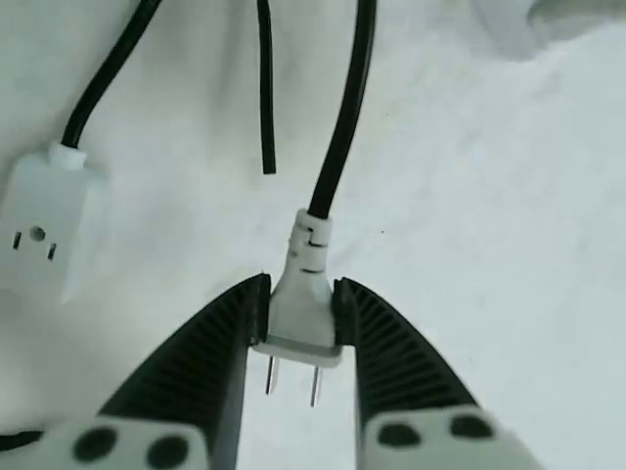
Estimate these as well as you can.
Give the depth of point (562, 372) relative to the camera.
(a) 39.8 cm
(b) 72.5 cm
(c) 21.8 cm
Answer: (c) 21.8 cm
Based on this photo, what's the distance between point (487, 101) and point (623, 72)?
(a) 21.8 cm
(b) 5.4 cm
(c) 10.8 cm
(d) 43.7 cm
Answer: (b) 5.4 cm
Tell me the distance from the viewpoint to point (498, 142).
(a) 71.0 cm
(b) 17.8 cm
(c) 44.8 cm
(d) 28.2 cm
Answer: (b) 17.8 cm
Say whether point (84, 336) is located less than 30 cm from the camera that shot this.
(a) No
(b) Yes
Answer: (b) Yes
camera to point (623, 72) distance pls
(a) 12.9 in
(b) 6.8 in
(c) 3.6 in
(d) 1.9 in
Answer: (b) 6.8 in
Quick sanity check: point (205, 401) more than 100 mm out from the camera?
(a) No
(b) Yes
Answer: (a) No
